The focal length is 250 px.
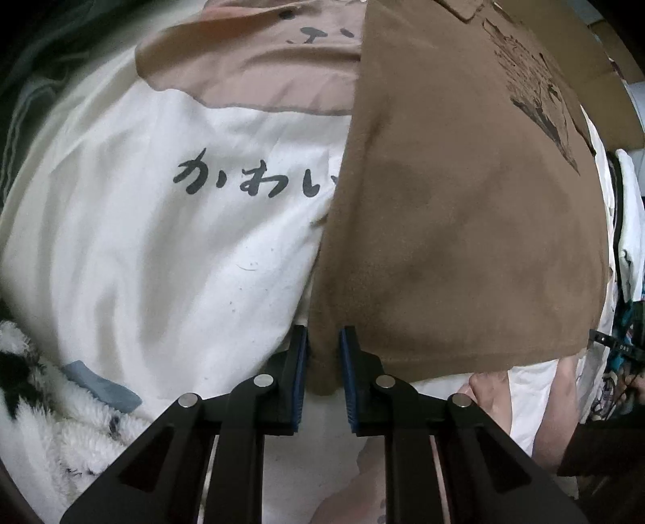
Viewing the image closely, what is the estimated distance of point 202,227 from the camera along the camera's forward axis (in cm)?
10.5

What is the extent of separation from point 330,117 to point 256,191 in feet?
0.19

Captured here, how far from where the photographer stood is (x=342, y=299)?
117 millimetres

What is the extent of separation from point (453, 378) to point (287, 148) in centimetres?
17.7

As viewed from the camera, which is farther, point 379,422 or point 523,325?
point 523,325

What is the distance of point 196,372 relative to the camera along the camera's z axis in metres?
0.10

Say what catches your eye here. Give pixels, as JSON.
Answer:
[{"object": "white printed cloth", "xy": [133, 250]}]

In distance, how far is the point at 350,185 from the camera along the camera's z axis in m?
0.12

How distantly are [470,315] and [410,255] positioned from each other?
60mm

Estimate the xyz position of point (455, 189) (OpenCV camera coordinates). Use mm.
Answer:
(81, -50, 131)

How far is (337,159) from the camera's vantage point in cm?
11.5

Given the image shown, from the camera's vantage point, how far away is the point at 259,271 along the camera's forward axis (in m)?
0.10

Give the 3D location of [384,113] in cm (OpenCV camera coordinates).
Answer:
(3.5, -9.1, 11.9)

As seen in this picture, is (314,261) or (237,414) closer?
(237,414)

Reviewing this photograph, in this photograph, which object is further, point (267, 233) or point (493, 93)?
point (493, 93)

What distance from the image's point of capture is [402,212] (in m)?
0.12

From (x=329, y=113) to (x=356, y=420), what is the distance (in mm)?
142

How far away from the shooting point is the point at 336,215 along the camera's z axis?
4.41 inches
